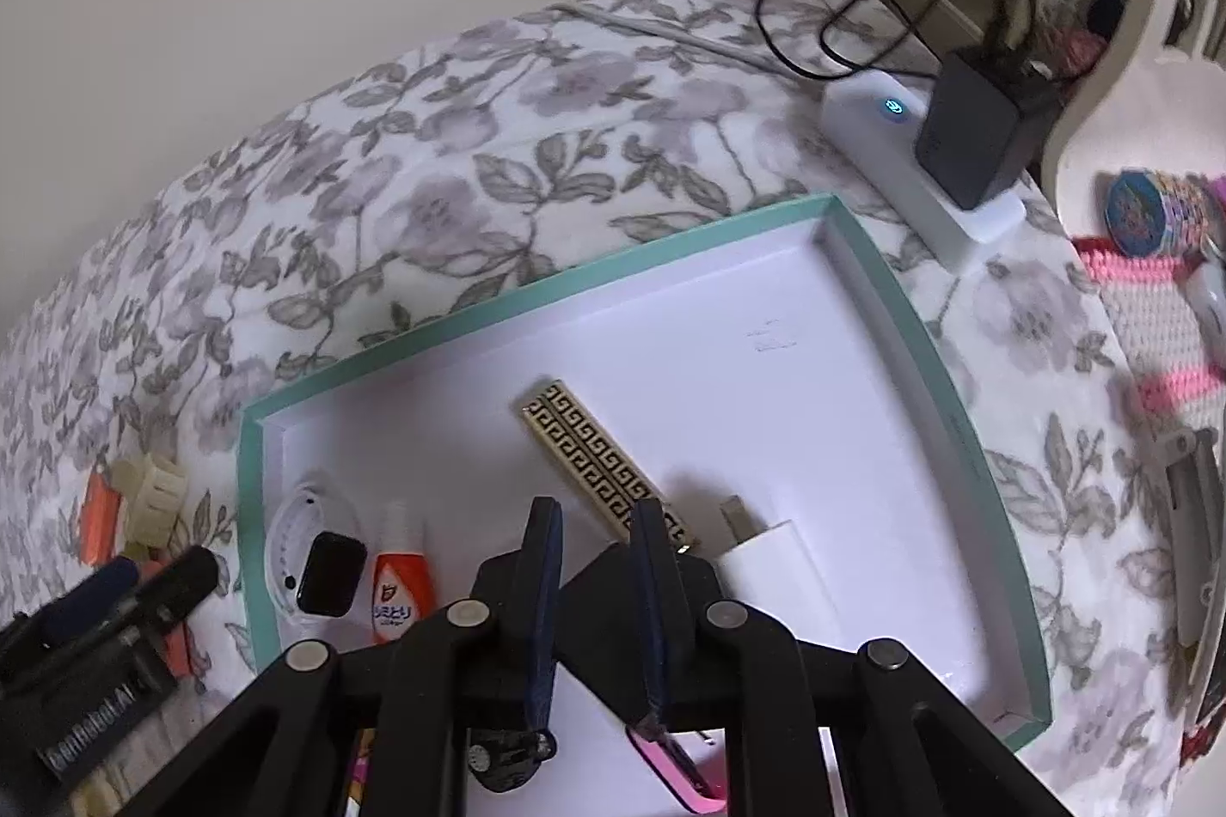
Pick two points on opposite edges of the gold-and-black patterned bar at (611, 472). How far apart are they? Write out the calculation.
Physical span ≈ 2.0 cm
Edge pixels: (585, 494), (629, 459)
Span in the image = sqrt((629 - 585)^2 + (494 - 459)^2) = 56 px
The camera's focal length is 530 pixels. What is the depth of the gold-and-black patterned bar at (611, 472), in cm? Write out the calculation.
Depth = focal length * physical span / span in the image = 530 * 2.0 / 56 = 18.9 cm
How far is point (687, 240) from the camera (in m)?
0.207
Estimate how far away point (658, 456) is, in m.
0.201
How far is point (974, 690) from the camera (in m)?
0.135
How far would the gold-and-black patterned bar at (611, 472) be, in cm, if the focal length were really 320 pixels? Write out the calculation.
Depth = focal length * physical span / span in the image = 320 * 2.0 / 56 = 11.4 cm
